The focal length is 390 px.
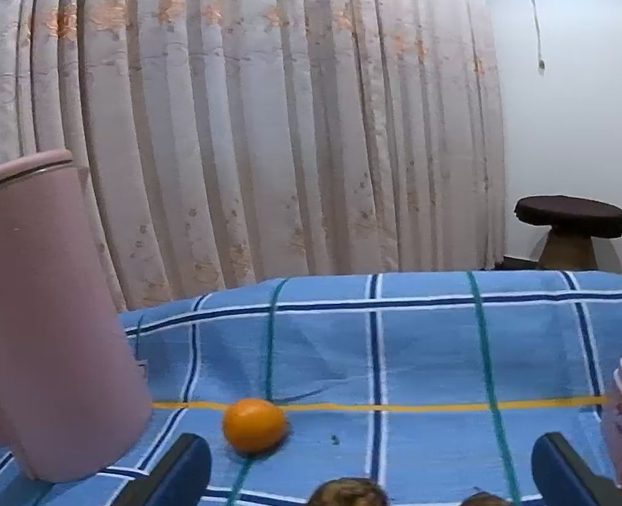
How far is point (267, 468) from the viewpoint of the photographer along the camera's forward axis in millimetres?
203

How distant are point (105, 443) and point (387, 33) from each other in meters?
1.58

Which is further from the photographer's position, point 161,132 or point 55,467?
point 161,132

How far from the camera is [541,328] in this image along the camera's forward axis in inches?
9.07

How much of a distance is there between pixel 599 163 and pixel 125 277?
2.42 m

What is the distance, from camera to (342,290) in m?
0.30

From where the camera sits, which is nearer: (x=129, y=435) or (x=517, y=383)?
(x=517, y=383)

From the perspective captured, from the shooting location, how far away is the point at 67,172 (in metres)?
0.22

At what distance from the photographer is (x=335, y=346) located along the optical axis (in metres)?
0.27

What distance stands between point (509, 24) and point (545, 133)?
76.6cm

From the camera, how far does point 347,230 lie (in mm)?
1310

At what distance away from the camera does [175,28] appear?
801mm

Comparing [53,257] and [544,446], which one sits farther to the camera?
[53,257]

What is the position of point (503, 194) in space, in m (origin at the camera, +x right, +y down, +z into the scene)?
(1.170, -0.403, 2.181)

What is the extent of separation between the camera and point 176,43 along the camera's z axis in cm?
81.6

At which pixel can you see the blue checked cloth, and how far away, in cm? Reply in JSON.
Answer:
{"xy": [432, 349], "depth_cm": 24.8}

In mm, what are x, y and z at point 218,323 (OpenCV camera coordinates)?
(-77, 55, 310)

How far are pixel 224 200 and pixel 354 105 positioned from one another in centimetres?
53.7

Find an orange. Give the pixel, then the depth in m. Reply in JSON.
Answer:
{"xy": [253, 425], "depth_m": 0.215}
